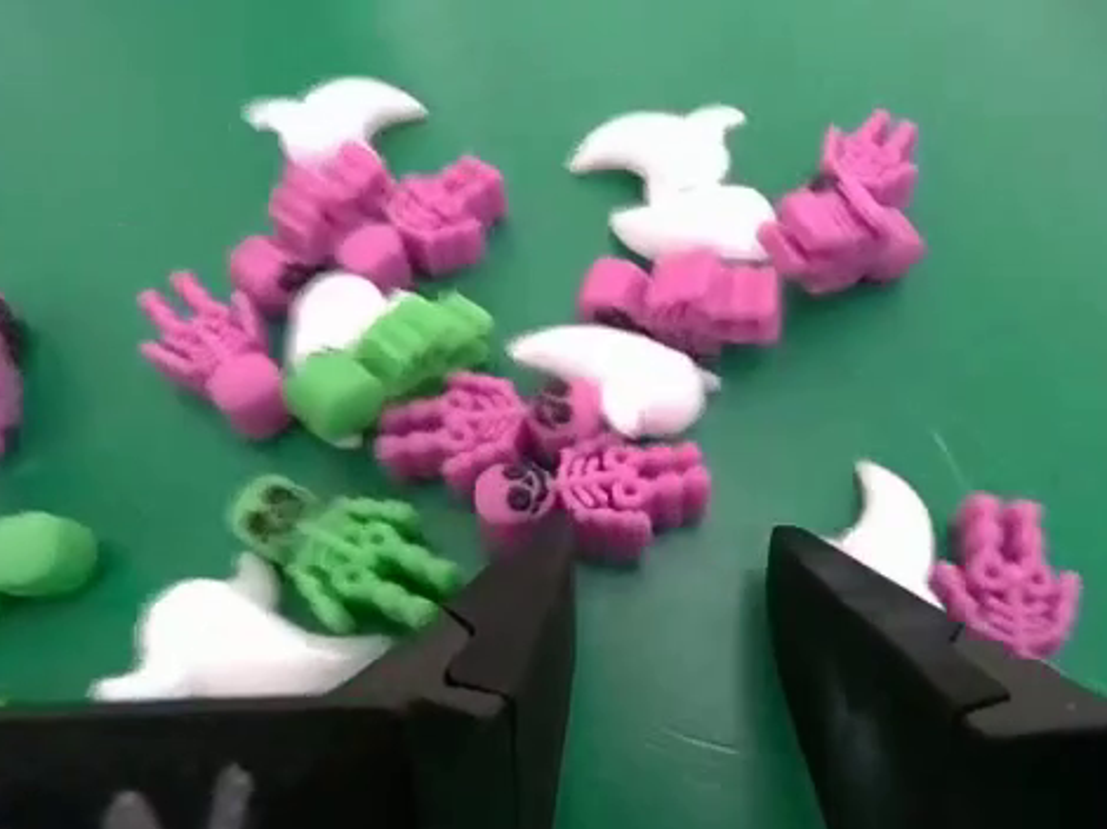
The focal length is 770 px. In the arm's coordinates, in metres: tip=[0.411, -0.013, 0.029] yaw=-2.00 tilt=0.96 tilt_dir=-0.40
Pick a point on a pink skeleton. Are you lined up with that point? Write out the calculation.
Pink skeleton: at (606, 493)
Spot straight below the gripper: (688, 577)
Offset right in the image ≈ -0.013 m
Offset up in the image ≈ 0.011 m
Image right, in the arm's axes = (cos(yaw), sin(yaw)) = (cos(-2.00), sin(-2.00)) = (-0.416, -0.909)
Image up, in the arm's axes = (-sin(yaw), cos(yaw)) = (0.909, -0.416)
Move = offset right * image right + offset up * image up = -0.013 * (-0.416, -0.909) + 0.011 * (0.909, -0.416) = (0.015, 0.007) m
Goal = tip + move = (0.411, -0.013) + (0.015, 0.007) = (0.426, -0.006) m
Distance to move = sqrt(0.015^2 + 0.007^2) = 0.017 m
Lined up (within 0.02 m)? 0.017 < 0.02, so yes
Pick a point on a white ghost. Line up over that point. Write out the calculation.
White ghost: at (882, 524)
Spot straight below the gripper: (688, 577)
Offset right in the image ≈ 0.030 m
Offset up in the image ≈ 0.007 m
Image right, in the arm's axes = (cos(yaw), sin(yaw)) = (cos(-2.00), sin(-2.00)) = (-0.416, -0.909)
Image up, in the arm's axes = (-sin(yaw), cos(yaw)) = (0.909, -0.416)
Move = offset right * image right + offset up * image up = 0.030 * (-0.416, -0.909) + 0.007 * (0.909, -0.416) = (-0.006, -0.030) m
Goal = tip + move = (0.411, -0.013) + (-0.006, -0.030) = (0.405, -0.043) m
Distance to move = sqrt((-0.006)^2 + (-0.030)^2) = 0.031 m
Lined up before the move (within 0.02 m)? 0.031 >= 0.02, so no
